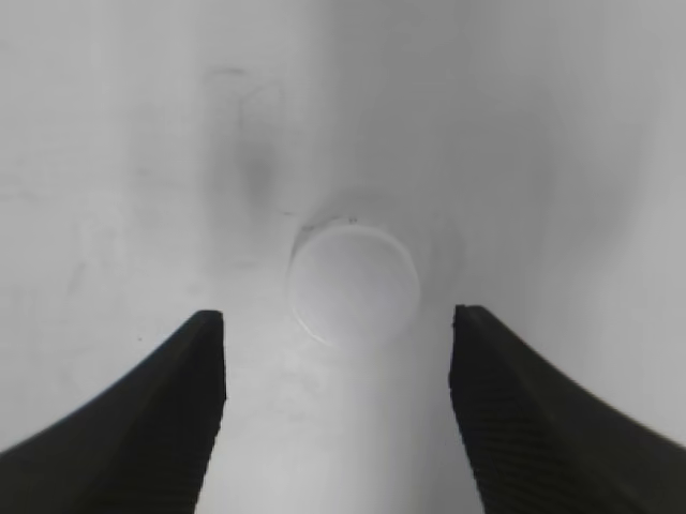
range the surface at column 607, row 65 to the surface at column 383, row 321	9 cm
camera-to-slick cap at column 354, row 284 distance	16 cm
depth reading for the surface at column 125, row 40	14 cm
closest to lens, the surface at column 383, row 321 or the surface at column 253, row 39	the surface at column 253, row 39
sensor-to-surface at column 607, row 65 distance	14 cm
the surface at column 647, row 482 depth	6 cm
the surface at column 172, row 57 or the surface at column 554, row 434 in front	the surface at column 554, row 434
